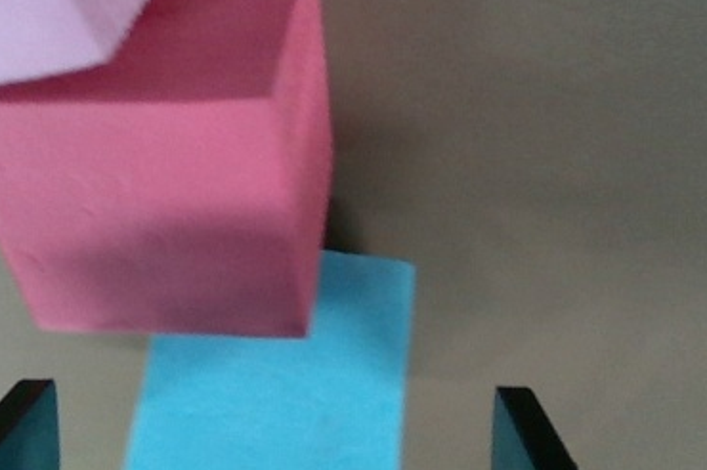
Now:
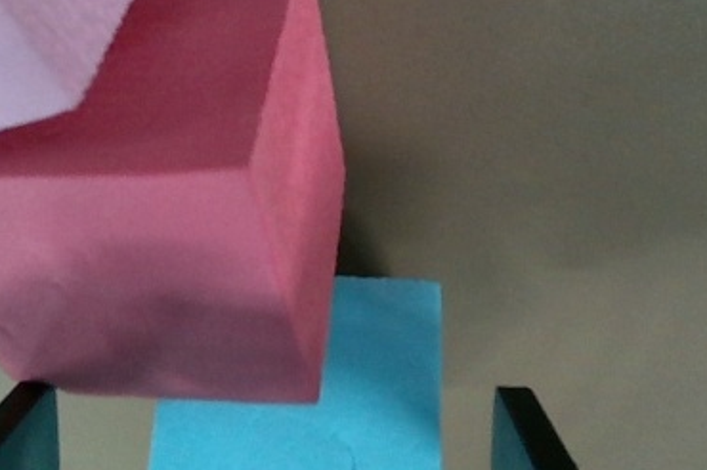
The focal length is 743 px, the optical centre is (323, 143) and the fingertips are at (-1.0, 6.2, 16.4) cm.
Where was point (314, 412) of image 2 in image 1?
[291, 366]
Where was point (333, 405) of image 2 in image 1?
[307, 362]
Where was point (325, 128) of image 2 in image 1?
[320, 105]
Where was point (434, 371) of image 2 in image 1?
[401, 342]
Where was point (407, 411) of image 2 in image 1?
[373, 374]
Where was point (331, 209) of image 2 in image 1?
[321, 176]
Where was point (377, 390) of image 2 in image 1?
[346, 353]
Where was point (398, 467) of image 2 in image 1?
[360, 422]
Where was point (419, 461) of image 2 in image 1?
[379, 418]
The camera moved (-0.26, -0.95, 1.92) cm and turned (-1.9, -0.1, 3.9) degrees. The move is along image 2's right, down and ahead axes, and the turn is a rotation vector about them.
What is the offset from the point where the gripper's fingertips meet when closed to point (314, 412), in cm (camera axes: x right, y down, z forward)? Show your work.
Same point in image 1: (291, 366)
Lens distortion: small
With the camera's turn undone = (291, 366) rotated by (1.9, 0.1, -3.9) degrees = (307, 341)
Shift in y = 341 - 412 = -71 px
Pixels from centre = 341 - 143 = 198 px
Depth = (focal length * move down - pixels from centre * move ahead) / shift = (743 * (-0.95) - 198 * 1.92) / (-71) = (-705.85 - 380.16) / (-71) = -1086.01 / (-71) = 15.3 cm
Right of the camera = (x - centre x) * depth / focal length = (314 - 323) * 15.3 / 743 = -0.2 cm
Down from the camera = (y - centre y) * depth / focal length = (412 - 143) * 15.3 / 743 = 5.5 cm
Offset = (right, down, depth) - fingertips = (-0.2, 5.5, 15.3) - (-1.0, 6.2, 16.4) = (0.8, -0.7, -1.1) cm
Between the fingers? yes
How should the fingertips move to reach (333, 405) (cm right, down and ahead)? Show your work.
Same point in image 1: (307, 362)
Lens distortion: small
With the camera's turn undone = (307, 362) rotated by (1.9, 0.1, -3.9) degrees = (322, 336)
Shift in y = 336 - 405 = -69 px
Pixels from centre = 336 - 143 = 193 px
Depth = (focal length * move down - pixels from centre * move ahead) / shift = (743 * (-0.95) - 193 * 1.92) / (-69) = (-705.85 - 370.56) / (-69) = -1076.41 / (-69) = 15.6 cm
Right of the camera = (x - centre x) * depth / focal length = (333 - 323) * 15.6 / 743 = 0.2 cm
Down from the camera = (y - centre y) * depth / focal length = (405 - 143) * 15.6 / 743 = 5.5 cm
Offset = (right, down, depth) - fingertips = (0.2, 5.5, 15.6) - (-1.0, 6.2, 16.4) = (1.2, -0.7, -0.8) cm
Between the fingers? yes
